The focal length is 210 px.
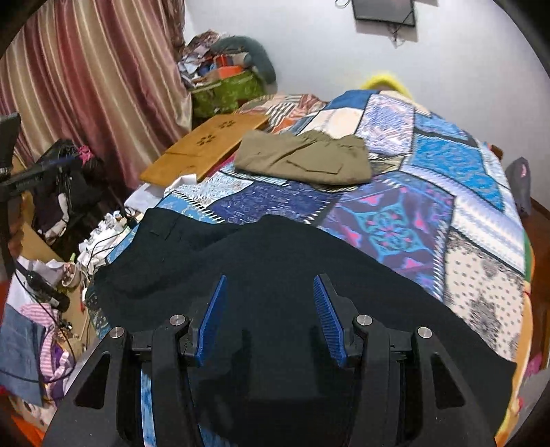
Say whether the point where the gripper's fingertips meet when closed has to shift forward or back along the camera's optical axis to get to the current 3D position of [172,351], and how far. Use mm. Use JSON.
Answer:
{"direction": "back", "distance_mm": 72}

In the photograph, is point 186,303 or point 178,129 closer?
point 186,303

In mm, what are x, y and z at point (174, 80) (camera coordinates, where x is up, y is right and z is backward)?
(1228, -771, -1323)

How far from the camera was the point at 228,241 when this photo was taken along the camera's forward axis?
0.28m

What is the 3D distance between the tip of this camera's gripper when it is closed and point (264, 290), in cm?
8.5

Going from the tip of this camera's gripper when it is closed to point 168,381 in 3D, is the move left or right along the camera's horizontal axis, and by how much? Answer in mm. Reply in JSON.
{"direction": "left", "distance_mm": 30}

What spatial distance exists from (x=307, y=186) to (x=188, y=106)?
1.59m

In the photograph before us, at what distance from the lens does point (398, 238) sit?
0.875 feet

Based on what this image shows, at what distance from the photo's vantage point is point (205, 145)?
2.414 feet

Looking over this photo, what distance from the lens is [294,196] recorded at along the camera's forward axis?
399 millimetres

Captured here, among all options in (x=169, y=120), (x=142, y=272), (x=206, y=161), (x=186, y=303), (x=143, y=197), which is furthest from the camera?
(x=169, y=120)

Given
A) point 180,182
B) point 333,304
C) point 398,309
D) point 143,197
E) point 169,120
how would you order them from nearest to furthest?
point 333,304
point 398,309
point 180,182
point 143,197
point 169,120

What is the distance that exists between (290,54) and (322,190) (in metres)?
1.51

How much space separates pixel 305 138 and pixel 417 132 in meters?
0.36

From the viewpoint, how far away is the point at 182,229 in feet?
1.03

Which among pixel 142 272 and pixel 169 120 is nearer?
pixel 142 272

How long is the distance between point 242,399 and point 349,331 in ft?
0.41

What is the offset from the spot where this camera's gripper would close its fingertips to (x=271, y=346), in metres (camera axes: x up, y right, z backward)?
(-0.065, 0.002, -0.034)

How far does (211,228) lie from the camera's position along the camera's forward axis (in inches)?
12.13

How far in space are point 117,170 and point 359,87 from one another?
6.091ft

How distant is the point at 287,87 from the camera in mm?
1484

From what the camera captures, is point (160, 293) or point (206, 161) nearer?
point (160, 293)

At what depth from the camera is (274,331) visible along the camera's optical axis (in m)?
0.17

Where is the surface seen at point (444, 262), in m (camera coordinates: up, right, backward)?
(-0.050, 0.261, -0.229)

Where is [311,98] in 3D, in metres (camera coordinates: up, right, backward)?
(0.655, 0.220, -0.907)

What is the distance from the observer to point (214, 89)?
4.350ft

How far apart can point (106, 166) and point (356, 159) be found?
5.176 ft
